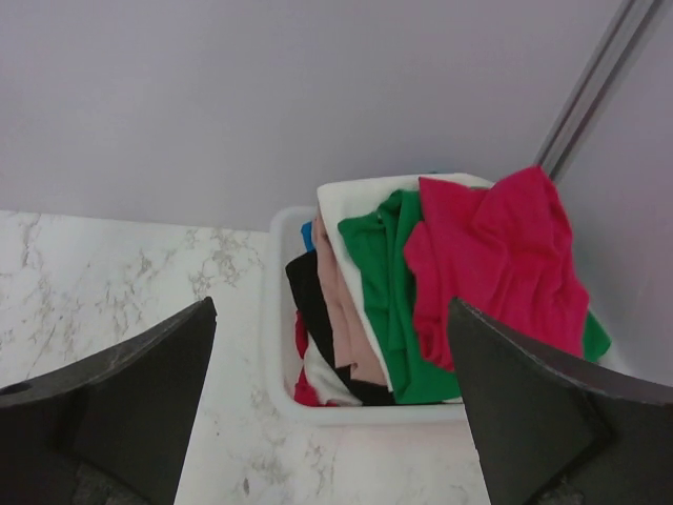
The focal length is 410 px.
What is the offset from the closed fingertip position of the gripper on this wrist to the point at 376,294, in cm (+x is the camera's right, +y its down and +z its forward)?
(4.0, 1.6, 22.1)

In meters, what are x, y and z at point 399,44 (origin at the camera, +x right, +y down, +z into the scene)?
(0.067, -0.217, 0.425)

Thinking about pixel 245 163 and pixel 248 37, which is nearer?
pixel 248 37

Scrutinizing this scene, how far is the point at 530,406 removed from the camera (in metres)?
0.087

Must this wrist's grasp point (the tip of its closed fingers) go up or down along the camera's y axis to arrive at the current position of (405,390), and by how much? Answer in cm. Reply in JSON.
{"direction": "down", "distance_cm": 9.4}

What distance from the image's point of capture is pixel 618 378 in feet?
0.260

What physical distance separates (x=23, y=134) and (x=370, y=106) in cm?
42.1

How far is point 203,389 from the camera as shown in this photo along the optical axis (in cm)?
43.5

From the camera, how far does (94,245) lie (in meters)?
0.554

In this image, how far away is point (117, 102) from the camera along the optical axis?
1.532 feet

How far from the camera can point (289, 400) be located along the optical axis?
331mm

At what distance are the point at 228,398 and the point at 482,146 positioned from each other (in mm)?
419

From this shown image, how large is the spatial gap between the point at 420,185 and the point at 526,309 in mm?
155

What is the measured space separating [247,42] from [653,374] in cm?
49.8

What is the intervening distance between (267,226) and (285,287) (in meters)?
0.201

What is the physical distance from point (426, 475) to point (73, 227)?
550 mm

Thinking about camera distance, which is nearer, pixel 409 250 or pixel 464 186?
pixel 409 250

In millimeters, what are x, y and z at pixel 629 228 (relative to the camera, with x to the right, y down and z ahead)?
(289, -24, 399)

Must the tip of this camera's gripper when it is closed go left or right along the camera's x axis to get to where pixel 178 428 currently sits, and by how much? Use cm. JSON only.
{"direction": "left", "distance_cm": 4.2}

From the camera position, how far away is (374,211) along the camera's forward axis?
424 mm

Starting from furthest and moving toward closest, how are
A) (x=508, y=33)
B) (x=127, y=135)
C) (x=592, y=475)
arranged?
1. (x=127, y=135)
2. (x=508, y=33)
3. (x=592, y=475)

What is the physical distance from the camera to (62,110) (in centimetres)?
47.4

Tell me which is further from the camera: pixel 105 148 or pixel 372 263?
pixel 105 148

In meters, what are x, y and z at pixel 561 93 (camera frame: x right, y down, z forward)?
(0.256, -0.181, 0.460)

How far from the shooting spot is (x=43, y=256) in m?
0.531

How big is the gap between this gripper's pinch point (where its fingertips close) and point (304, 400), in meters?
0.241

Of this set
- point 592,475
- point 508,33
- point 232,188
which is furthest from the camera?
point 232,188
